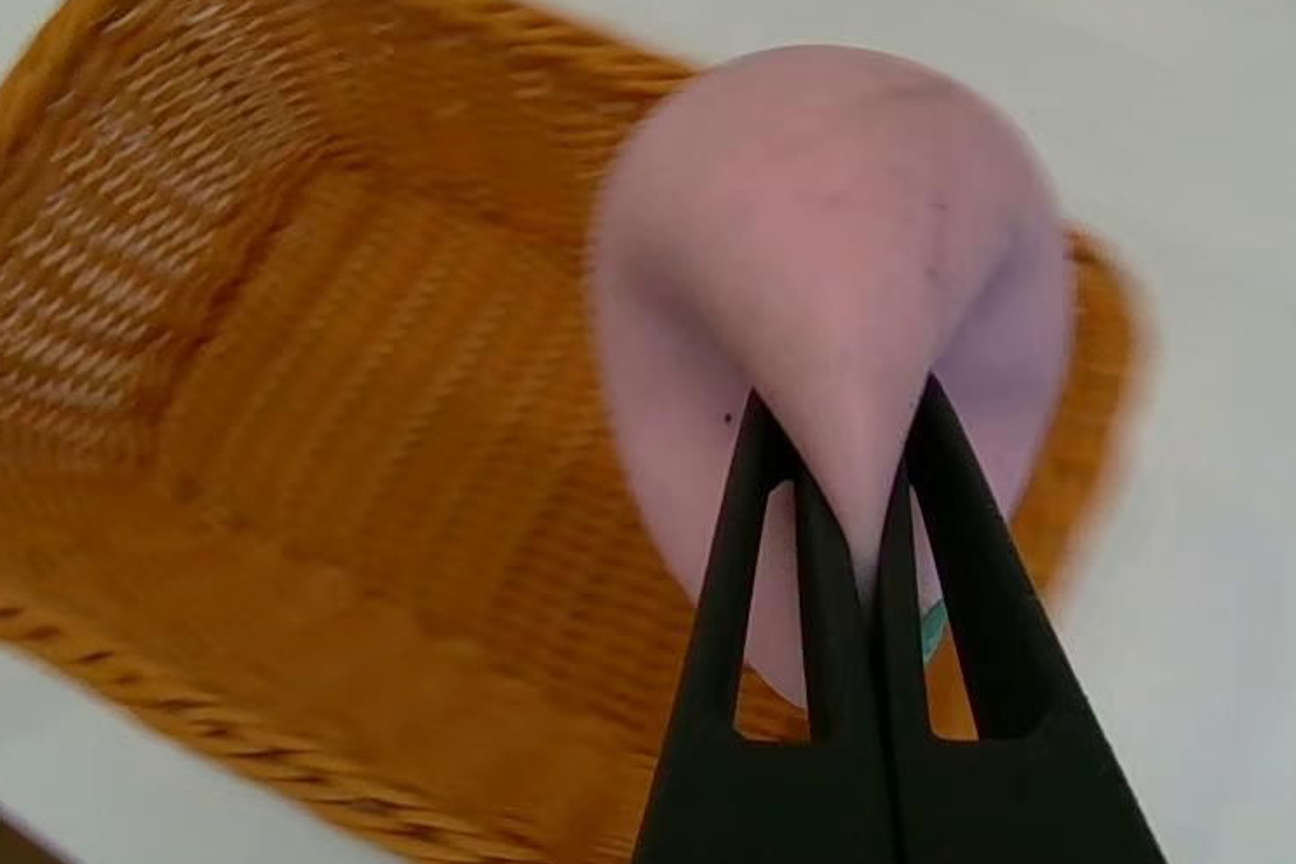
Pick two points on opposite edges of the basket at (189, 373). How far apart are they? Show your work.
Actual size ≈ 19.9 cm
Opposite edges: (167, 735), (550, 14)
Size in the image = √((550 - 167)² + (735 - 14)²) = 816 px
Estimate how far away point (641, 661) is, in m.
0.321
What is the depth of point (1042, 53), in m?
0.377
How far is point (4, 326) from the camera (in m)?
0.304
